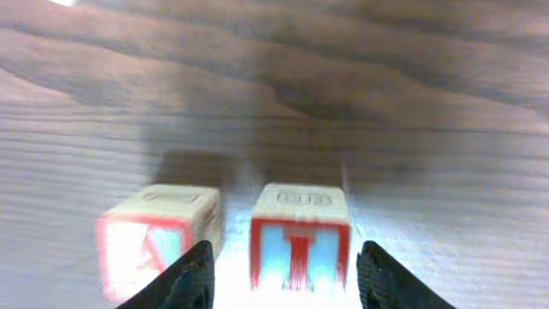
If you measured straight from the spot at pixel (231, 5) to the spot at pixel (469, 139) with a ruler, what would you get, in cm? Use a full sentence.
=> The estimated distance from the spot at pixel (469, 139) to the spot at pixel (231, 5) is 9.7 centimeters.
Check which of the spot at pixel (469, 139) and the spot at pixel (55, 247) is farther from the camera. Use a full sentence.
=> Depth comparison of the spot at pixel (469, 139) and the spot at pixel (55, 247): the farther is the spot at pixel (55, 247).
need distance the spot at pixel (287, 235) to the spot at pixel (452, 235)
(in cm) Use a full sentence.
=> Taking depth into account, the spot at pixel (287, 235) and the spot at pixel (452, 235) are 7.0 centimeters apart.
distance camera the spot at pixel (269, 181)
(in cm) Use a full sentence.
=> From the look of it, the spot at pixel (269, 181) is 11.8 centimeters from the camera.
